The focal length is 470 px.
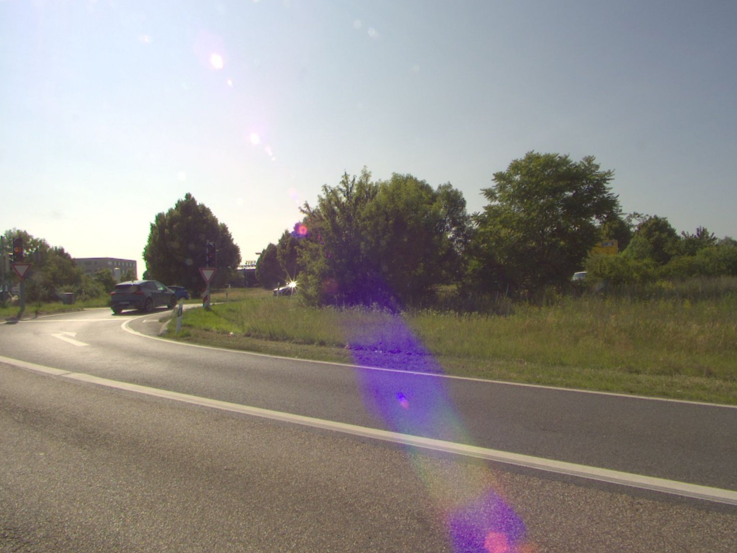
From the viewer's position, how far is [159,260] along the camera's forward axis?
149 feet

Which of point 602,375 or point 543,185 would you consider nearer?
point 602,375

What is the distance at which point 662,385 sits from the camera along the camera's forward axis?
7.40 metres

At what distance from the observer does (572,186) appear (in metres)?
32.1

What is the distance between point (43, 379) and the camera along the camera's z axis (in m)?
7.29

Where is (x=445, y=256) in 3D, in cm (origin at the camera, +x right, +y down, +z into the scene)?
(473, -118, 2905)

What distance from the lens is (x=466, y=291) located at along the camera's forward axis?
28.0 m

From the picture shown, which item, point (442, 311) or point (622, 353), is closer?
point (622, 353)

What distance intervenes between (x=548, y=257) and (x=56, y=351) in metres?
30.4

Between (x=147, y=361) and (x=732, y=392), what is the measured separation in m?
10.1

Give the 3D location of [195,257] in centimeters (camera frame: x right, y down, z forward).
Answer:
(-1721, -181, 4550)

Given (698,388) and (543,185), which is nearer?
(698,388)

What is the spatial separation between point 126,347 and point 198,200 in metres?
41.7

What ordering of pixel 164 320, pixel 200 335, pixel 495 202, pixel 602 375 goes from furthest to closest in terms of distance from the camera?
pixel 495 202, pixel 164 320, pixel 200 335, pixel 602 375

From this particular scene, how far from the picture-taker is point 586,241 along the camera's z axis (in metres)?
29.7

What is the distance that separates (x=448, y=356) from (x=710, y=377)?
4.64 m

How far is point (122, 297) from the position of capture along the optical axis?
21.6 meters

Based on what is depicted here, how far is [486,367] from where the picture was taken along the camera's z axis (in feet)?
29.7

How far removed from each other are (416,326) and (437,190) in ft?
61.1

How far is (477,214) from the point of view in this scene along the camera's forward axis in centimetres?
3669

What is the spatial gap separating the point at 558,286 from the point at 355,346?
23.3 metres

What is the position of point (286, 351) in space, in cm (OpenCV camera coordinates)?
(-190, 165, 1062)

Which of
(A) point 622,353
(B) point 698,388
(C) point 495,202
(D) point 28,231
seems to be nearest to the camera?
(B) point 698,388
